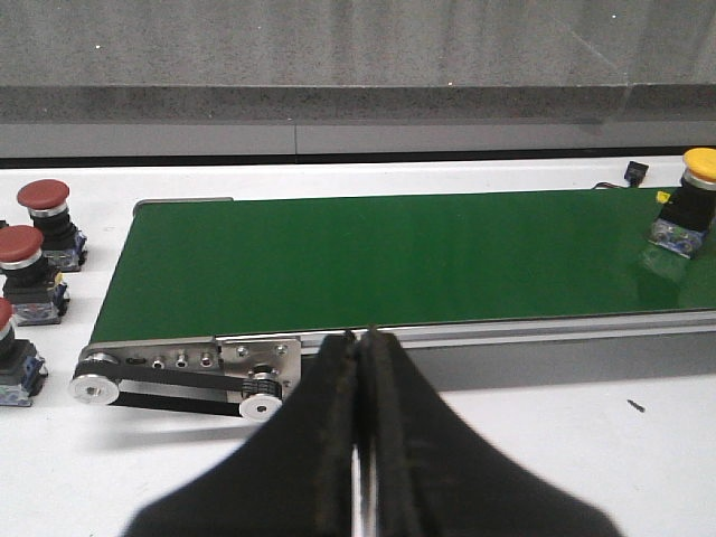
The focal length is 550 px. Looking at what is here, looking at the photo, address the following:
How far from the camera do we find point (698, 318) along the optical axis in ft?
1.229

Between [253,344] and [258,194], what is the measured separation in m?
0.276

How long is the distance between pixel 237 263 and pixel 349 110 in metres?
0.271

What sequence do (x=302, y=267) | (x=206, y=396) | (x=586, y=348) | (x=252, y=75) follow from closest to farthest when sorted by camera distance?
(x=206, y=396) < (x=302, y=267) < (x=586, y=348) < (x=252, y=75)

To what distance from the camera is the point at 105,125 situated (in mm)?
591

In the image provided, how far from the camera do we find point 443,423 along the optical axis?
7.9cm

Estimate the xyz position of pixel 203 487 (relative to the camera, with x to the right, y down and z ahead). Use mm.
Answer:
(-17, 27, 61)

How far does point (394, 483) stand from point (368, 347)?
0.139ft

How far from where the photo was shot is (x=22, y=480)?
1.096ft

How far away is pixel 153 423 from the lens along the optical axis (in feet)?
1.208

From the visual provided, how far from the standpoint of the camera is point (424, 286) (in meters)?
0.380

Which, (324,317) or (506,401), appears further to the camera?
(506,401)

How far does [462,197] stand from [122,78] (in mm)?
370

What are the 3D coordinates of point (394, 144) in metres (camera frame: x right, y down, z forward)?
(0.042, -0.117, 0.649)

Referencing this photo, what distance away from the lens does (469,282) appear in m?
0.386

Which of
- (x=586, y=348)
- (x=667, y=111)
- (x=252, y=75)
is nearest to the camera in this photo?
(x=586, y=348)

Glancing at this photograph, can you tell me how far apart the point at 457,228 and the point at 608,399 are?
164 mm

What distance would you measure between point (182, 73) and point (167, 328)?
1.135ft

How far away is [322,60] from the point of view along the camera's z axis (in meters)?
0.634

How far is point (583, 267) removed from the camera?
1.320 ft

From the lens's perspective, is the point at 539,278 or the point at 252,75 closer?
the point at 539,278

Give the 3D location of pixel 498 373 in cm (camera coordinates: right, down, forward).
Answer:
(10.5, 9.7, 41.3)
